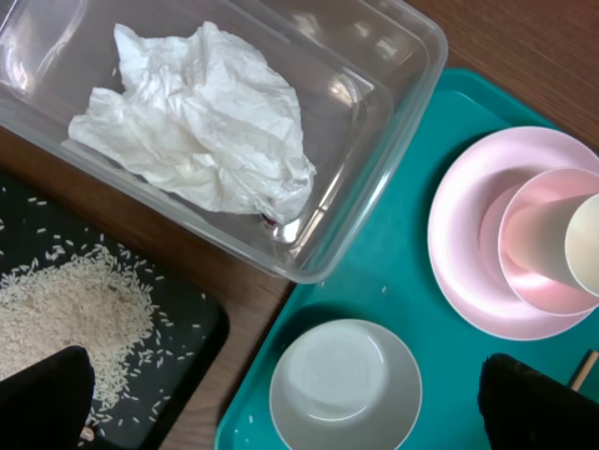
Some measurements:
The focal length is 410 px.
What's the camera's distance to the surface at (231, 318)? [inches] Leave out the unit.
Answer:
13.8
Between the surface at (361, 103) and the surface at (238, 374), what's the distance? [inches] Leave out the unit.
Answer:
10.2
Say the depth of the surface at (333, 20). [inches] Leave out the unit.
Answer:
11.9
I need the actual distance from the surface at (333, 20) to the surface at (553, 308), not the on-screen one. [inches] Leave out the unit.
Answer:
11.3
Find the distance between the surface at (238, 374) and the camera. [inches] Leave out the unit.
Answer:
13.8
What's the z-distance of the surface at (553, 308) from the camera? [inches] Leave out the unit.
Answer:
13.2
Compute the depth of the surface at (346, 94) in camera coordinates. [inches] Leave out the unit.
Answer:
13.8
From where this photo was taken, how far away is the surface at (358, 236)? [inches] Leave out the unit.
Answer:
14.2
